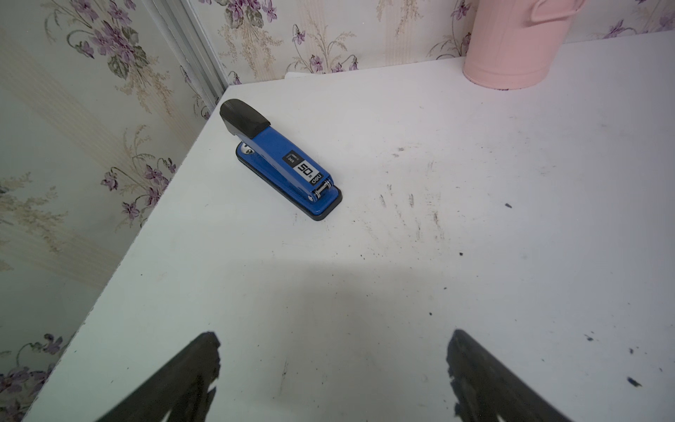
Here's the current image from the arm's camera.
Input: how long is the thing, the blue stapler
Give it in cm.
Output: 14.5
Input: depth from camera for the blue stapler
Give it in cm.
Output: 20.5
